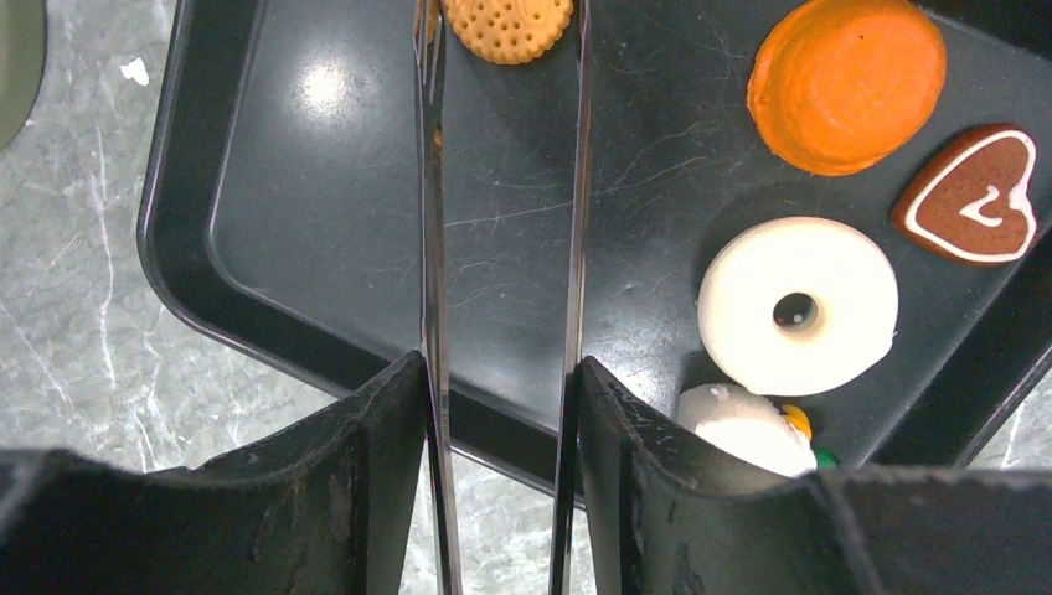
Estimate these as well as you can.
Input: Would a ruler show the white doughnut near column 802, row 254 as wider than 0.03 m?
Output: Yes
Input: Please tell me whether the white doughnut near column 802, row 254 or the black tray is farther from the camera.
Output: The black tray
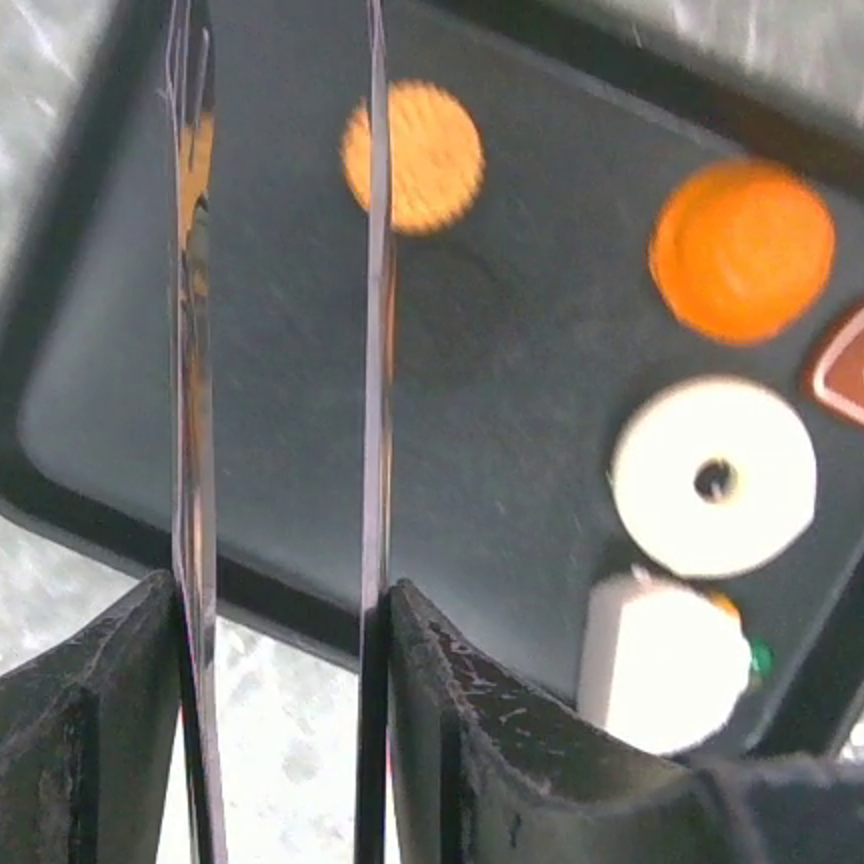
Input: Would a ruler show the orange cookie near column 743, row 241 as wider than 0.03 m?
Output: Yes
